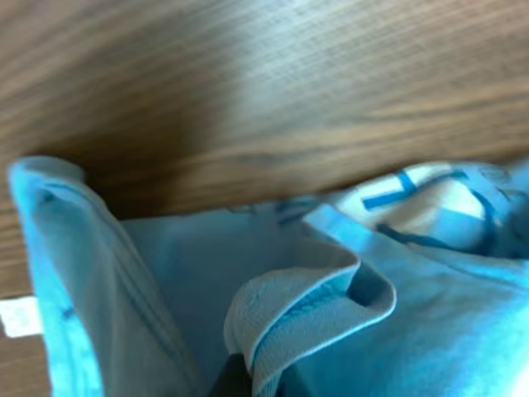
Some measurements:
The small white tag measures 0.023 meters across.
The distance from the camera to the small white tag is 0.250 meters.
